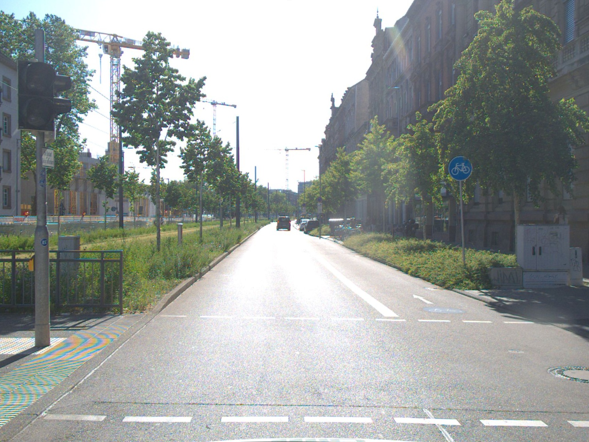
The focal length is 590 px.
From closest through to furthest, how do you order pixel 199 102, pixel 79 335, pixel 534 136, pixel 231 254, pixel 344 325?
pixel 79 335
pixel 344 325
pixel 534 136
pixel 199 102
pixel 231 254

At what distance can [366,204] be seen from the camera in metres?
75.1

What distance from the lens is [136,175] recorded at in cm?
5530

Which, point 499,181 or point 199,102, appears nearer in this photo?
point 499,181

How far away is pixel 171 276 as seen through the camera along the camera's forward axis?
45.6 ft

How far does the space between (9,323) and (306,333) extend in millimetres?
4320

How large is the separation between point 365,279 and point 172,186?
205 feet

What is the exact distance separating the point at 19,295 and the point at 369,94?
64500 mm

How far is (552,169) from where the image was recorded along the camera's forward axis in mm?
14595

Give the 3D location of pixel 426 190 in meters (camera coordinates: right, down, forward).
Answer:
(5.78, -1.25, 26.09)

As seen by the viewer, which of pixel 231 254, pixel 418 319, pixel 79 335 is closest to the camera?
pixel 79 335

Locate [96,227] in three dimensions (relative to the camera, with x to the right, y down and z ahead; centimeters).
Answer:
(-1539, 48, 4606)

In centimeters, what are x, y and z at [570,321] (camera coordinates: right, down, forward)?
(439, 152, 953)

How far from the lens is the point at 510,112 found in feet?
51.6

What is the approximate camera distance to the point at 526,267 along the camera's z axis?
1443 cm

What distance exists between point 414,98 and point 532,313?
38.5 m

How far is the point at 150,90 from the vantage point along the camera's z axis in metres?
16.3

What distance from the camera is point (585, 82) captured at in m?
20.1

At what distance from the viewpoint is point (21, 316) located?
9.16 metres

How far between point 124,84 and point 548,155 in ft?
36.9

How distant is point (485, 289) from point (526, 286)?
4.17 feet

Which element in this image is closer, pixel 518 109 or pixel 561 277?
pixel 561 277
